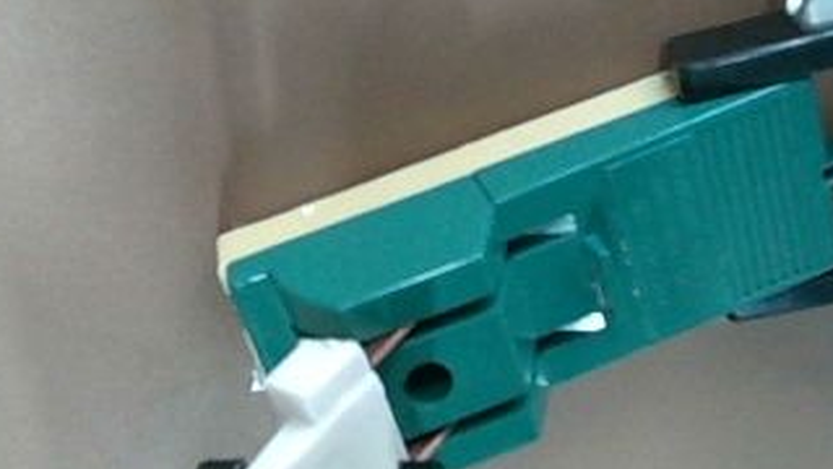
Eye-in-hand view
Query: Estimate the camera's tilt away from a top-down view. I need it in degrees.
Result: ~24 degrees
